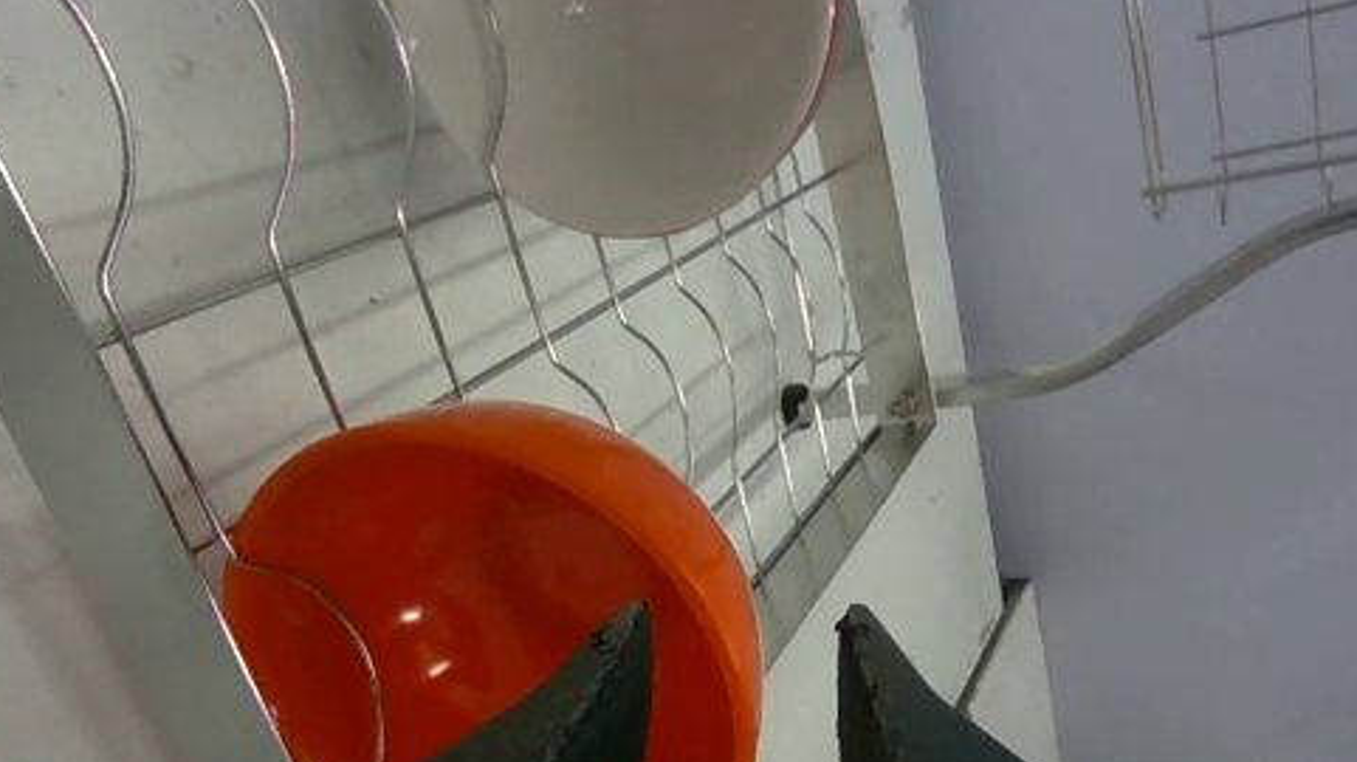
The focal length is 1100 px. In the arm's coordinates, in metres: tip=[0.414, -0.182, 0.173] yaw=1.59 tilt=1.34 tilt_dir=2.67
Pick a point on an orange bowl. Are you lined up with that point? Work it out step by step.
Orange bowl: pixel (478, 534)
Going straight down, the gripper lands at: (21, 684)
Gap right in the picture: about 0.048 m
Gap up in the picture: about 0.032 m
Picture right, in the arm's axes = (cos(yaw), sin(yaw)) = (cos(1.59), sin(1.59)) = (-0.019, 1.000)
Picture up, in the arm's axes = (-sin(yaw), cos(yaw)) = (-1.000, -0.019)
Move = gap right * picture right + gap up * picture up = 0.048 * (-0.019, 1.000) + 0.032 * (-1.000, -0.019) = (-0.033, 0.047) m
New position = tip + move = (0.414, -0.182) + (-0.033, 0.047) = (0.381, -0.135) m
Length of the move = sqrt((-0.033)^2 + 0.047^2) = 0.057 m
Lined up (within 0.02 m)? 0.057 >= 0.02, so no
